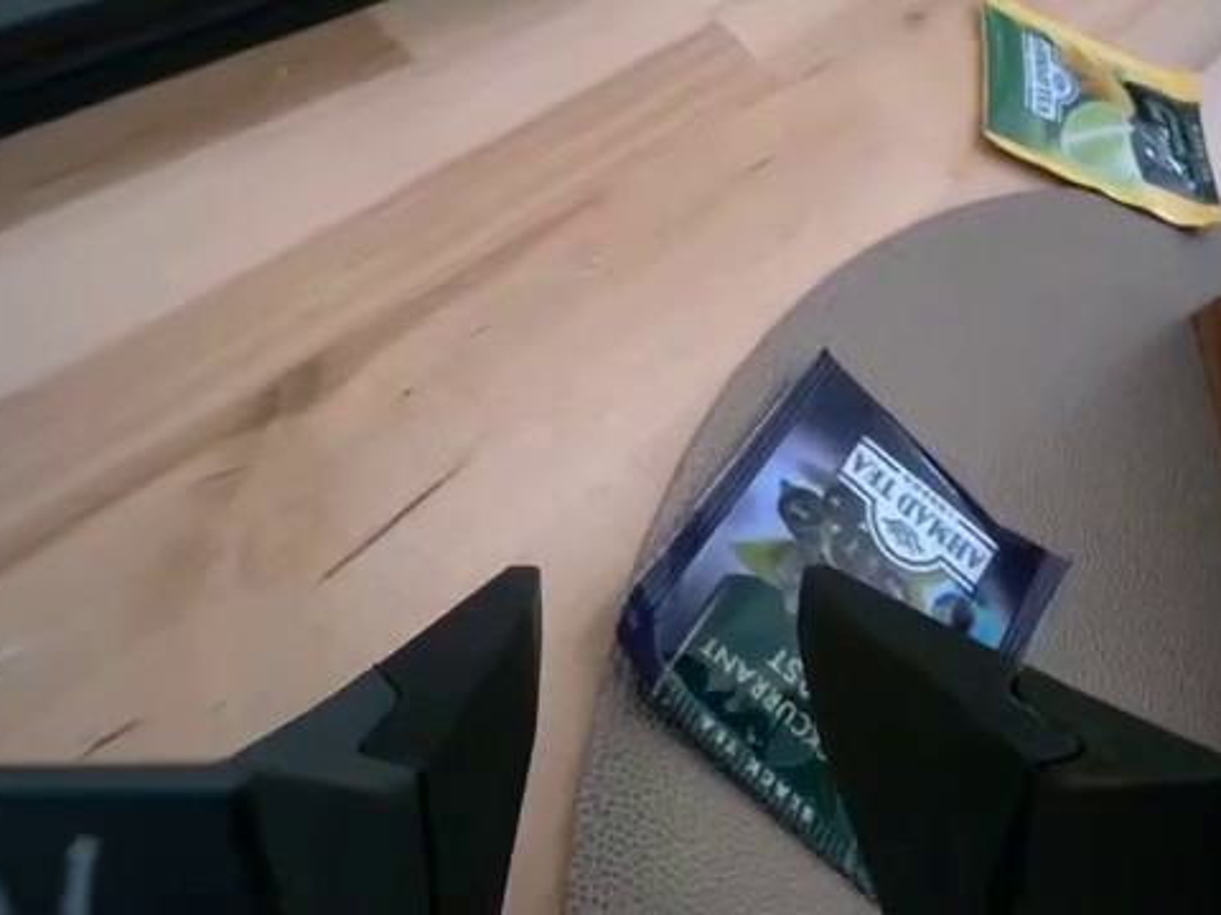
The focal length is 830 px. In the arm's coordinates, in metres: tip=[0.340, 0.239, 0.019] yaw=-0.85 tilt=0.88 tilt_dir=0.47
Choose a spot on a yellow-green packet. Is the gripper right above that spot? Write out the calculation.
Yellow-green packet: at (1097, 108)
Going straight down, the gripper lands at: (622, 654)
Error right in the image: about 0.140 m
Error up in the image: about 0.163 m
Image right, in the arm's axes = (cos(yaw), sin(yaw)) = (cos(-0.85), sin(-0.85)) = (0.660, -0.751)
Image up, in the arm's axes = (-sin(yaw), cos(yaw)) = (0.751, 0.660)
Move = error right * image right + error up * image up = 0.140 * (0.660, -0.751) + 0.163 * (0.751, 0.660) = (0.215, 0.002) m
New position = tip + move = (0.340, 0.239) + (0.215, 0.002) = (0.555, 0.241) m
Distance to move = sqrt(0.215^2 + 0.002^2) = 0.215 m
Lined up (within 0.02 m)? 0.215 >= 0.02, so no
